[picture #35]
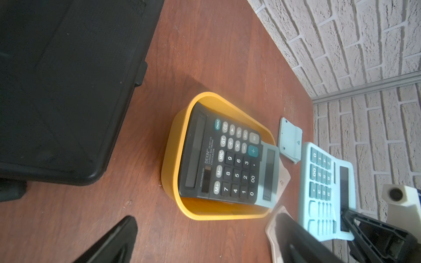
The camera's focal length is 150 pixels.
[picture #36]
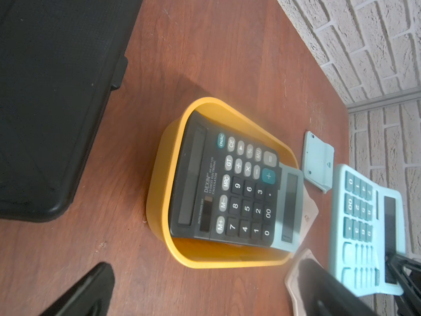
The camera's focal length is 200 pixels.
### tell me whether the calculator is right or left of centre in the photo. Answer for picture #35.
Right

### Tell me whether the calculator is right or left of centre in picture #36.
Right

